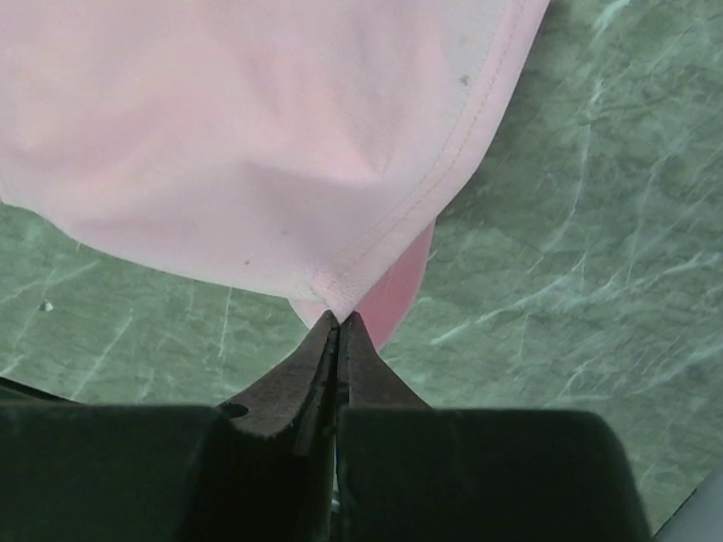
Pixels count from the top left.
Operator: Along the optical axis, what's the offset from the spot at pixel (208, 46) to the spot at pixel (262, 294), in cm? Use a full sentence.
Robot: The additional distance from the camera to the spot at pixel (262, 294), beyond the spot at pixel (208, 46), is 6.2 cm.
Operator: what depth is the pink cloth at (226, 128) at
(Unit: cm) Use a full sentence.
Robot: The camera is separated from the pink cloth at (226, 128) by 23.3 cm.
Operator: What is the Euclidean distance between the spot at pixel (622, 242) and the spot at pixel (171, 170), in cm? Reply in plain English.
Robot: Straight-line distance, the spot at pixel (622, 242) to the spot at pixel (171, 170): 23.2 cm.
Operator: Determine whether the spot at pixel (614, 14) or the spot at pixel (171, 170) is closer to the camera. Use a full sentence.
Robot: Depth-wise, of the spot at pixel (614, 14) and the spot at pixel (171, 170), the nearer is the spot at pixel (614, 14).
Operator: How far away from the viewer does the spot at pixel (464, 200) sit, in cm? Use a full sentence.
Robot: The distance from the camera to the spot at pixel (464, 200) is 24.6 cm.
